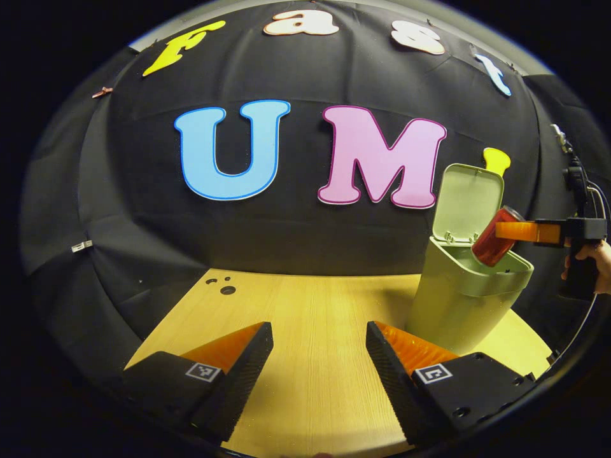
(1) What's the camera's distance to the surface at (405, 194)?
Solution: ~52.5 centimeters
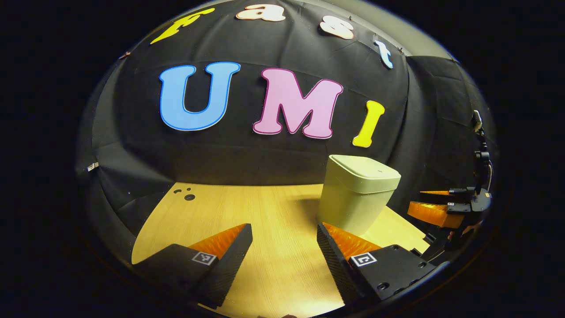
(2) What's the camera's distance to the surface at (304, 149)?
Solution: ~62.7 centimeters
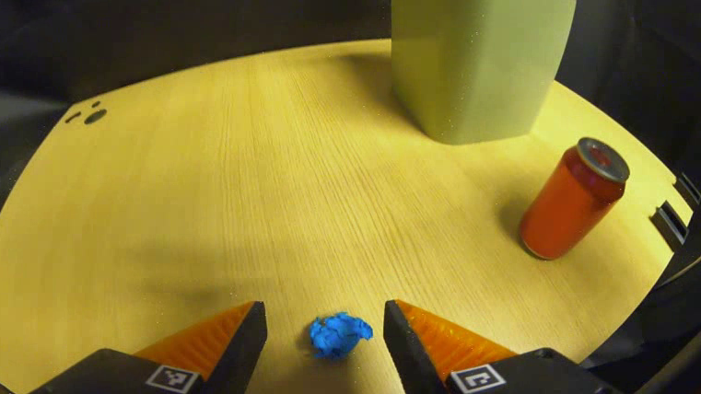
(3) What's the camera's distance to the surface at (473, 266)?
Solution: ~24.0 centimeters
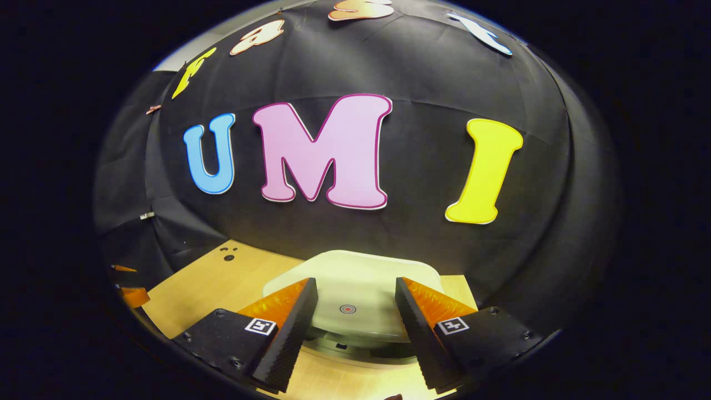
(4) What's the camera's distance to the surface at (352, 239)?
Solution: ~51.0 centimeters
